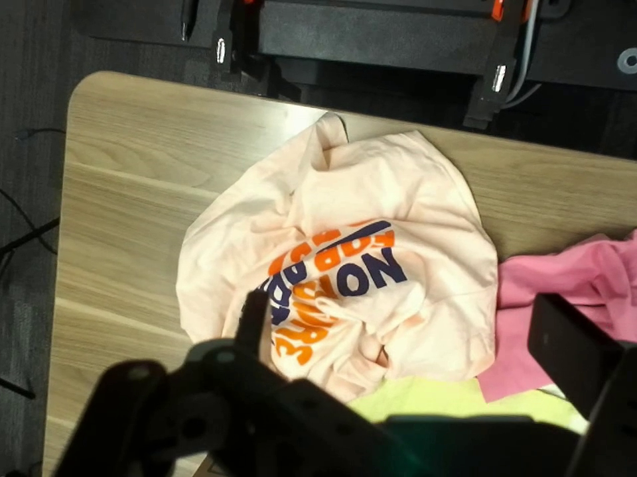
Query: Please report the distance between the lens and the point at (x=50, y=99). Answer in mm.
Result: Roughly 1373 mm
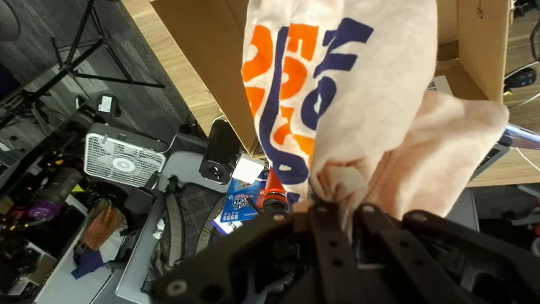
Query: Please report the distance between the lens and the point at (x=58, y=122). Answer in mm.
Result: Roughly 2331 mm
